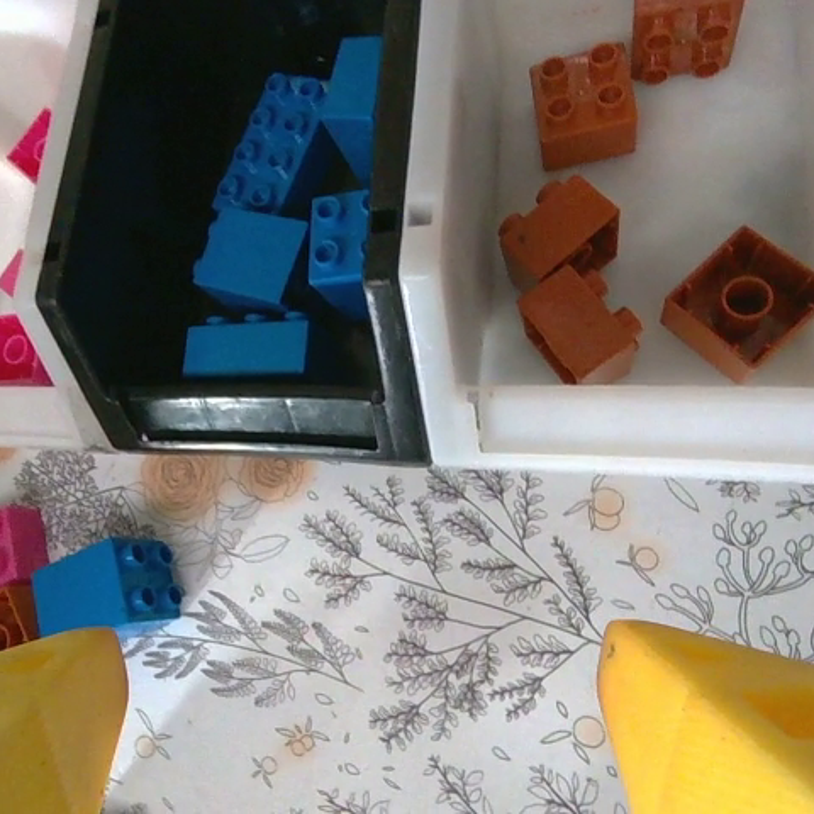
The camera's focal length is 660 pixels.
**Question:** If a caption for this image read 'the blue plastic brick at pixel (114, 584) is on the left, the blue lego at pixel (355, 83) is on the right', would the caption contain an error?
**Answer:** no

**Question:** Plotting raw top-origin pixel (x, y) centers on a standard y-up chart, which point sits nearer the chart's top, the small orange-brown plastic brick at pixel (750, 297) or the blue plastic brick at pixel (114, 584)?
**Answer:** the blue plastic brick

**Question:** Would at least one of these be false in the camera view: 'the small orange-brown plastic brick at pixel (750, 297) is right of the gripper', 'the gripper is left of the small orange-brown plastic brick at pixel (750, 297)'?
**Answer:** no

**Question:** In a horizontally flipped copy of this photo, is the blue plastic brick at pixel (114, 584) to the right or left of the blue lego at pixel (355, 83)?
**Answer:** right

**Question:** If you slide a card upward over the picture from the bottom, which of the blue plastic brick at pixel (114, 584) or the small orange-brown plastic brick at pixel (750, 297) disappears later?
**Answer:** the small orange-brown plastic brick

